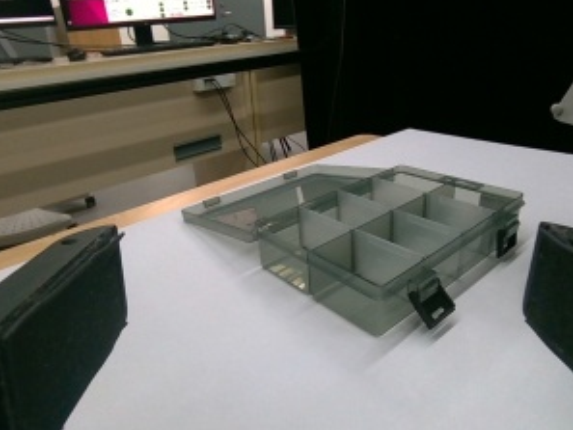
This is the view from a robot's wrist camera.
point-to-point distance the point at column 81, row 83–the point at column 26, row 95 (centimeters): 14.0
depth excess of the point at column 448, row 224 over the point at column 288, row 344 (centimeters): 9.6
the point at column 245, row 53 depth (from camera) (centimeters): 141.6
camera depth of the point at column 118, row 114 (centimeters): 135.9
